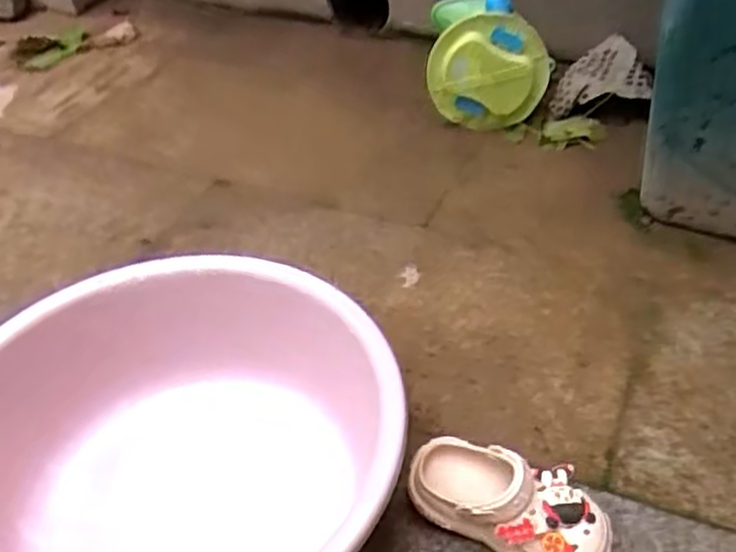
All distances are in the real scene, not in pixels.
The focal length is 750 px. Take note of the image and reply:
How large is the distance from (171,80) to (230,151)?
21.9cm

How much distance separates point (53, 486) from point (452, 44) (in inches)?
28.15

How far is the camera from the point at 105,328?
74.3cm

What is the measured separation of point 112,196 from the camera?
1.06m

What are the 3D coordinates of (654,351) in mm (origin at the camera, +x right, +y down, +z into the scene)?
(300, 79, 764)

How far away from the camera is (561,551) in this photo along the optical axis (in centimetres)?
56.7

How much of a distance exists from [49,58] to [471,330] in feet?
3.18

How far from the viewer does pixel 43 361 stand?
2.434 ft

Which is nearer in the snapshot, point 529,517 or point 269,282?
point 529,517

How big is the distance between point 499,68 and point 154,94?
1.749 ft

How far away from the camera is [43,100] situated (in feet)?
3.99

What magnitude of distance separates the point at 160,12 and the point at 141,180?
0.54m

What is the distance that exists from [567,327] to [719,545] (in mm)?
271

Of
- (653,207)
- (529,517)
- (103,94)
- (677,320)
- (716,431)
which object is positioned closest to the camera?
(529,517)

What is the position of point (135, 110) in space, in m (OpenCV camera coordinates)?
(-0.356, -0.254, 1.199)

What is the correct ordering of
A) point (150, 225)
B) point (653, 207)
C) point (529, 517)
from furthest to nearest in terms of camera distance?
1. point (150, 225)
2. point (653, 207)
3. point (529, 517)

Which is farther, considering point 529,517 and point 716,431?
point 716,431

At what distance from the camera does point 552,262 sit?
0.91m

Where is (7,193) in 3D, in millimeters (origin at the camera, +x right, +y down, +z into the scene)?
(-492, -111, 1074)

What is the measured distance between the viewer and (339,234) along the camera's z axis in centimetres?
93.6

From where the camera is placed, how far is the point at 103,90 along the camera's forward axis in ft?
4.08

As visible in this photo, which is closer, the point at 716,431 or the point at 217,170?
the point at 716,431

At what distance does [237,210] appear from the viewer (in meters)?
0.99
